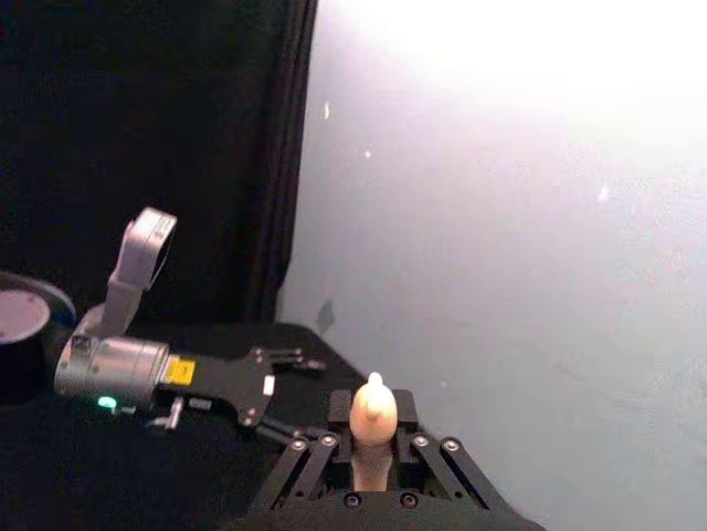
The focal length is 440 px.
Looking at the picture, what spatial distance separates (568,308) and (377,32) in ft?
1.901

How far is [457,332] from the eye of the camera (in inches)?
22.88

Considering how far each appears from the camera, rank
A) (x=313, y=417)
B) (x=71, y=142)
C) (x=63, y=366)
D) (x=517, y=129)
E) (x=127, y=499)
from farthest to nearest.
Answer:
(x=71, y=142), (x=313, y=417), (x=517, y=129), (x=127, y=499), (x=63, y=366)

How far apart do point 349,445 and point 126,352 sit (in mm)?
290

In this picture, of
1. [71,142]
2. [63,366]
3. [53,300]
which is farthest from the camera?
[71,142]

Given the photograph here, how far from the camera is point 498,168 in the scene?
1.750ft

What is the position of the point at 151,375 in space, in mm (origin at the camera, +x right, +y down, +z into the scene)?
(-164, 90, 357)

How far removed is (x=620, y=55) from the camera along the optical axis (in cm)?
41.5

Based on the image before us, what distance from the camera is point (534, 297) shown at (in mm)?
486

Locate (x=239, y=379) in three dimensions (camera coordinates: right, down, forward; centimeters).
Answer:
(-10.0, 10.2, 38.8)

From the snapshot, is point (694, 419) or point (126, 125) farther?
point (126, 125)

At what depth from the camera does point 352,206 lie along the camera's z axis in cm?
81.1

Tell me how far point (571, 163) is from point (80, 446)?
23.65 inches

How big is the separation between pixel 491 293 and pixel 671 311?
7.65 inches

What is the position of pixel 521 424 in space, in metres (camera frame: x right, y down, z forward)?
(0.195, 0.180, 0.493)

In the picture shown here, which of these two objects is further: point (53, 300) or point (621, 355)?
point (621, 355)

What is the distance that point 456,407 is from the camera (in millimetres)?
578

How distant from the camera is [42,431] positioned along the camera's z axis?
0.471m

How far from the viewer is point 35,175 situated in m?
0.801

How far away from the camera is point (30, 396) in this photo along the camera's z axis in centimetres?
35.4

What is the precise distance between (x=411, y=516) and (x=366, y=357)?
677 millimetres

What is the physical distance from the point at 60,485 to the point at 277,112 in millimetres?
796
